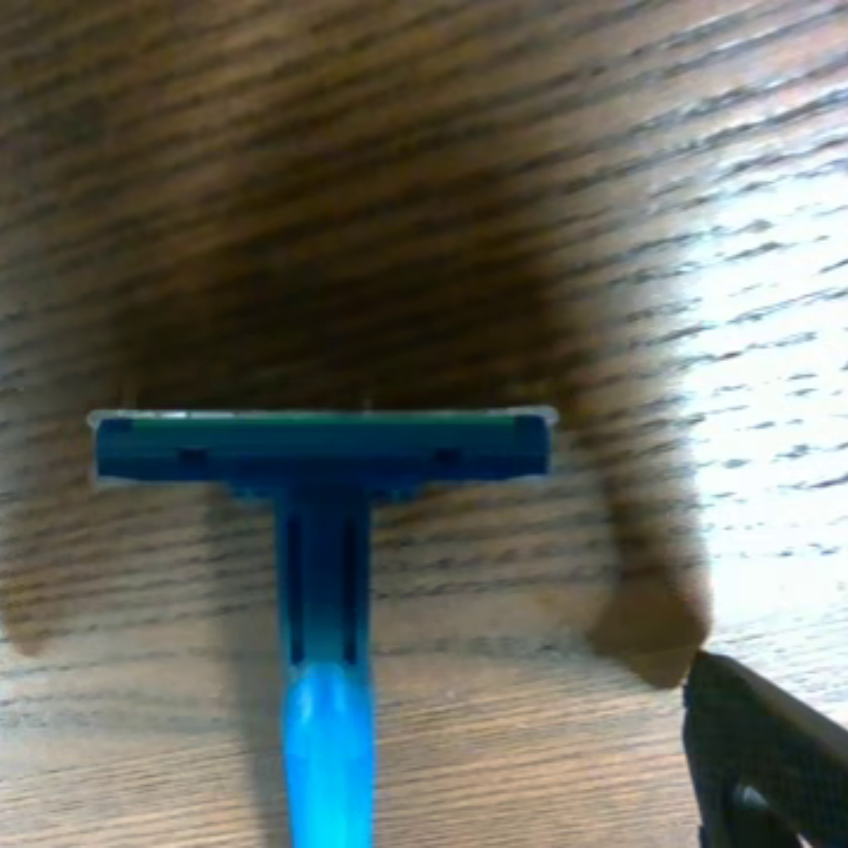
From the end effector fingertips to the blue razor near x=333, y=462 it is 4.0 centimetres.
